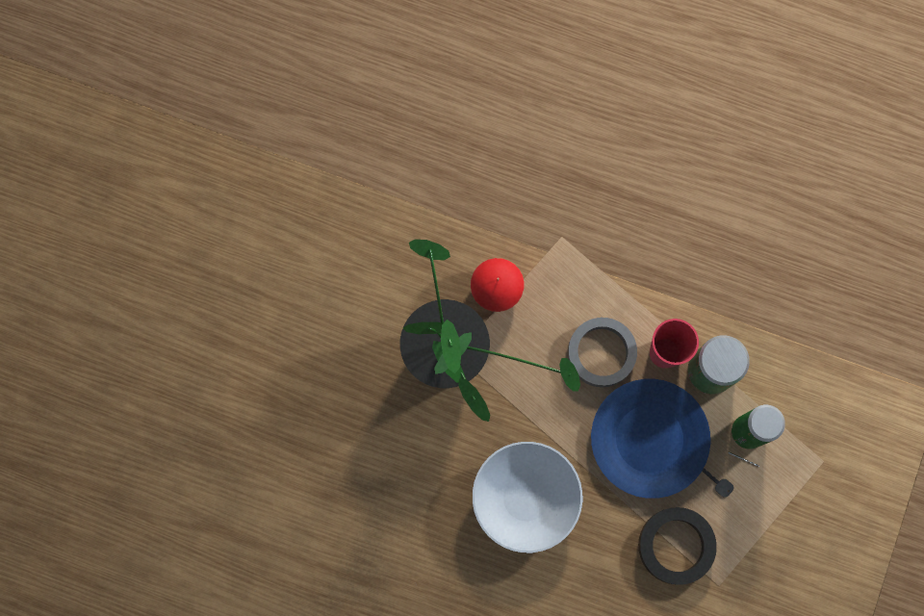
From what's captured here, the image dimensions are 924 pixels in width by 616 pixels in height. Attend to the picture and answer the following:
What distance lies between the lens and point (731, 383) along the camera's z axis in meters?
2.055

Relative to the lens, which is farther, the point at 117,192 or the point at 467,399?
the point at 117,192

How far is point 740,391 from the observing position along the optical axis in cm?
216.2

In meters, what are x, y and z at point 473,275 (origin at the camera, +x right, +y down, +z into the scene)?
(0.017, -0.049, 2.144)

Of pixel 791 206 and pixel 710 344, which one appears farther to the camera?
pixel 791 206

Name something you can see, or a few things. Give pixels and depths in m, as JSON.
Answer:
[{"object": "key", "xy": [721, 484], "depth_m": 2.132}]

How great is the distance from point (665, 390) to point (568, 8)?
4.326ft

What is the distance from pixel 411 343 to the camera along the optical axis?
2.056 meters

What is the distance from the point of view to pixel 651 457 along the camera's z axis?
213.9 cm

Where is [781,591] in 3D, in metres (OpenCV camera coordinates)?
(0.475, 0.422, 2.108)

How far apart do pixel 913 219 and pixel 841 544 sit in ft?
3.944

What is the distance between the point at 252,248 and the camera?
86.71 inches

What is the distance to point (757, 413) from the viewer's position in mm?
2021

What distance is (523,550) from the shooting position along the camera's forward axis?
207.4 cm

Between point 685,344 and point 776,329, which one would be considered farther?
point 776,329

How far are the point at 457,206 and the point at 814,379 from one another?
114.1 cm

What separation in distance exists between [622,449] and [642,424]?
48 mm

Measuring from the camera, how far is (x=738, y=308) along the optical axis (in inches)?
120.80
